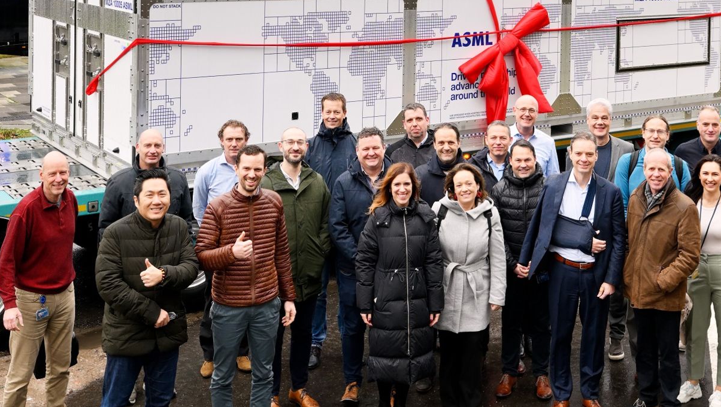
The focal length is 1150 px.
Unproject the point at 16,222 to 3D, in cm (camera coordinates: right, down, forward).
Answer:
(-199, 11, 675)

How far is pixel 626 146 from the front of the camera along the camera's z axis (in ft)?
29.0

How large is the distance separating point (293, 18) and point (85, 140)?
2.15m

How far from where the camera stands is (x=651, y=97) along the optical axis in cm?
1283

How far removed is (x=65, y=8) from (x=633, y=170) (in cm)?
529

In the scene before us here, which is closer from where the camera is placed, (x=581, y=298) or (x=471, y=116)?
(x=581, y=298)

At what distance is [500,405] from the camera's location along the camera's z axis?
7.89m

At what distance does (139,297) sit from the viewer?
622 cm

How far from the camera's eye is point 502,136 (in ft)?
26.8

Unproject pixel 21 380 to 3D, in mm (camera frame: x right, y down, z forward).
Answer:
(-2042, 1066, 7021)

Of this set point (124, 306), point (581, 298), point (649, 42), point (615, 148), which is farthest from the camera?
point (649, 42)

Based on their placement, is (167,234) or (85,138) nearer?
(167,234)

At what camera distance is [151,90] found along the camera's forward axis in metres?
9.16

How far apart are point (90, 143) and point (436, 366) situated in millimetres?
3729

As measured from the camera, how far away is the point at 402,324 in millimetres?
7093

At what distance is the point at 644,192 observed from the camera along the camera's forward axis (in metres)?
7.33

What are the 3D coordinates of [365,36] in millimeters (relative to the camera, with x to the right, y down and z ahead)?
(47, -1502, 10341)

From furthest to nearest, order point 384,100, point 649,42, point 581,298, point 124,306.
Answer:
point 649,42
point 384,100
point 581,298
point 124,306

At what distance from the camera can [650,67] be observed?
1275 cm

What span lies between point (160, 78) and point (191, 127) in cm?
49

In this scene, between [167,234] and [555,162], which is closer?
[167,234]

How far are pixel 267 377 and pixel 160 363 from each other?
2.38 ft

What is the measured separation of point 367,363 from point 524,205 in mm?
1483
